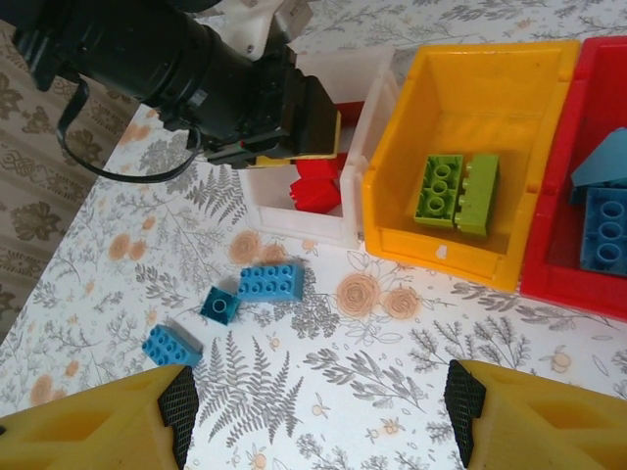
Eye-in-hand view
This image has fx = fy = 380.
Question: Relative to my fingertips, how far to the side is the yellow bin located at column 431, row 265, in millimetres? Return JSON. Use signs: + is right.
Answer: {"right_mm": 89}

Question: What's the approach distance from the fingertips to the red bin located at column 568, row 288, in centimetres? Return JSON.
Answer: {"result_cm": 14}

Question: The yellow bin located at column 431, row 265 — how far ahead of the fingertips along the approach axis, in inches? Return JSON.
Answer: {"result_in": 7}

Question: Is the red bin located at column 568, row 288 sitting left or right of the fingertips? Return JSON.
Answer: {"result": "right"}

